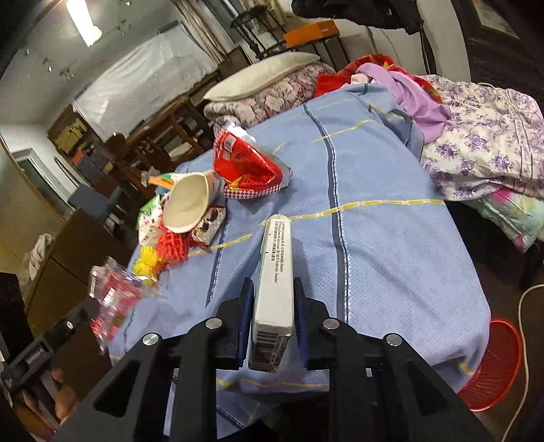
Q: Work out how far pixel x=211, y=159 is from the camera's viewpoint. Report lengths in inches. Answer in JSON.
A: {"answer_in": 17.4}
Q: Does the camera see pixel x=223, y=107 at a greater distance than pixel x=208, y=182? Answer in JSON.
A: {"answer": true}
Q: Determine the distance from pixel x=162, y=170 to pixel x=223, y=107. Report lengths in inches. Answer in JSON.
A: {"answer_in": 18.4}
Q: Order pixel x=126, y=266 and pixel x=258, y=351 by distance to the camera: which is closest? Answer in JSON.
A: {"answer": "pixel x=258, y=351"}
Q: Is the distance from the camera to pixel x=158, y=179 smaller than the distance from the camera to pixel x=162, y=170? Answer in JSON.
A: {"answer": true}
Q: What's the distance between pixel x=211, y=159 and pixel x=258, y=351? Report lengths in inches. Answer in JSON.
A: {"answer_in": 17.3}
